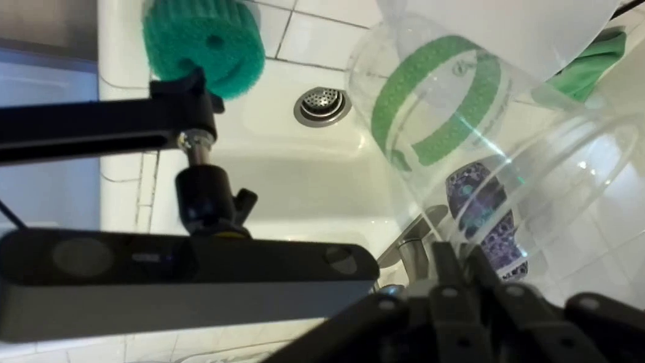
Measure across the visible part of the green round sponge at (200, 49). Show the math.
Physical size ≈ 9.5 cm
Opposite edges: (146, 49), (263, 49)
Size in the image = 263 − 146 = 117 px
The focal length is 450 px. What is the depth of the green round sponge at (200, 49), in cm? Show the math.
Depth = focal length × physical size / size in the image = 450 × 9.5 / 117 = 36.5 cm
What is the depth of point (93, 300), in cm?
16.9
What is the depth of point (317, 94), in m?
0.81
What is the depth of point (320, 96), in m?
0.81
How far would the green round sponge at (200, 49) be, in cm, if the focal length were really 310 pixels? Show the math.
Depth = focal length × physical size / size in the image = 310 × 9.5 / 117 = 25.2 cm
